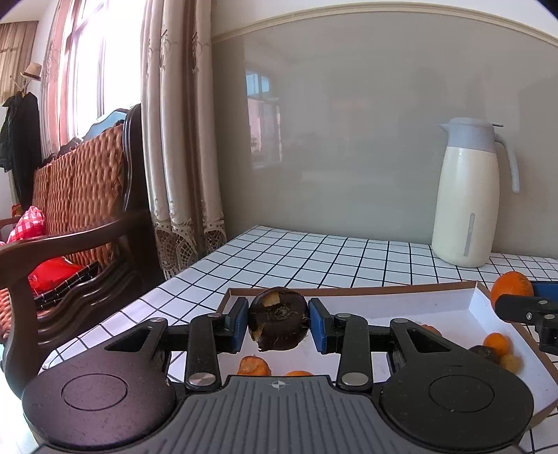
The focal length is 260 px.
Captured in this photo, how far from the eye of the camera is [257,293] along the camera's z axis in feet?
0.979

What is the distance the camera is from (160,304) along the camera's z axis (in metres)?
0.350

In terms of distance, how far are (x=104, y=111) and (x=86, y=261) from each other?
32.80 inches

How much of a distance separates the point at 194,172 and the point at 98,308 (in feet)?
1.485

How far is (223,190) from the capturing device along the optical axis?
722 millimetres

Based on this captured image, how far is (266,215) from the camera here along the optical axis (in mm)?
685

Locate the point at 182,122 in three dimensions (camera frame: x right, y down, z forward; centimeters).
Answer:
(-23.8, -28.9, 56.6)

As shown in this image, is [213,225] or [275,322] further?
[213,225]

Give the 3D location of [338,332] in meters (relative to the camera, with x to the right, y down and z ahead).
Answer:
(0.024, 0.038, 0.099)

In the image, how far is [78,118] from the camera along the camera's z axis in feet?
3.894

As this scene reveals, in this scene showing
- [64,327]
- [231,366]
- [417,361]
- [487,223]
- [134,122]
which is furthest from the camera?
[134,122]

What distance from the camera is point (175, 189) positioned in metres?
0.595

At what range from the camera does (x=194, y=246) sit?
25.82 inches

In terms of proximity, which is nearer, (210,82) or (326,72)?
(326,72)

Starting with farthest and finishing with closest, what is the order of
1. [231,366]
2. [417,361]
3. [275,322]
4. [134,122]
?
1. [134,122]
2. [231,366]
3. [275,322]
4. [417,361]

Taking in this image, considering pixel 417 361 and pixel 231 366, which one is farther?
pixel 231 366

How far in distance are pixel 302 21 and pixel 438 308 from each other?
2.207 feet

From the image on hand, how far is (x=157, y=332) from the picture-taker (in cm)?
8.3

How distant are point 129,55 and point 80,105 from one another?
67.1cm

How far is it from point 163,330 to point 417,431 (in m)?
0.087

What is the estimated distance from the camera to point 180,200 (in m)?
0.607

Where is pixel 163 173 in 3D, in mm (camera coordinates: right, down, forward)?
(-289, -167, 596)

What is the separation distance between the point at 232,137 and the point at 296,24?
1.165 feet
